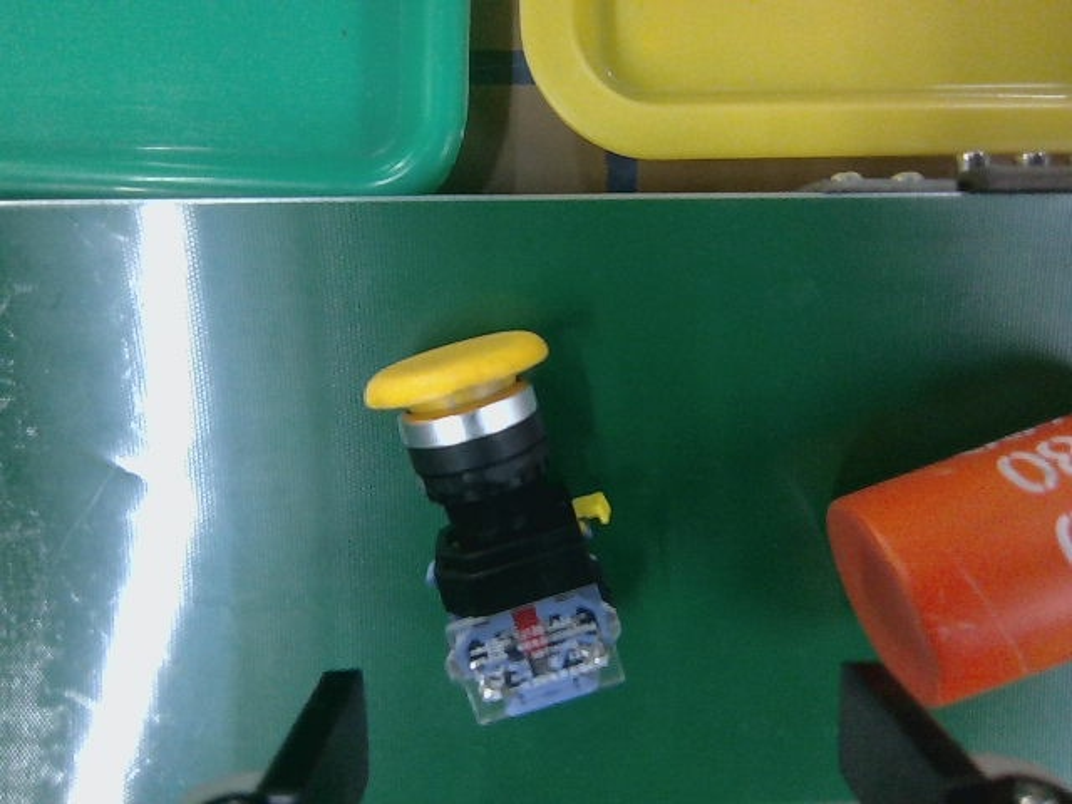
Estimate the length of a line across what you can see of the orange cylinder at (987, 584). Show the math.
Physical size ≈ 4.3 cm
Edges: (943, 461), (1021, 677)
Size in pixels = sqrt((1021 - 943)^2 + (677 - 461)^2) = 230 px
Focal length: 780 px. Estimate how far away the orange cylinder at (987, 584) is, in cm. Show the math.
Depth = focal length * physical size / size in pixels = 780 * 4.3 / 230 = 14.6 cm
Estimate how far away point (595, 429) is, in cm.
18.1
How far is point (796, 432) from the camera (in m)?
0.183
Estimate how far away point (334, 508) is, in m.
0.181
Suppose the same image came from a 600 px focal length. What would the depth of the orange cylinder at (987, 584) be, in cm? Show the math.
Depth = focal length * physical size / size in pixels = 600 * 4.3 / 230 = 11.2 cm
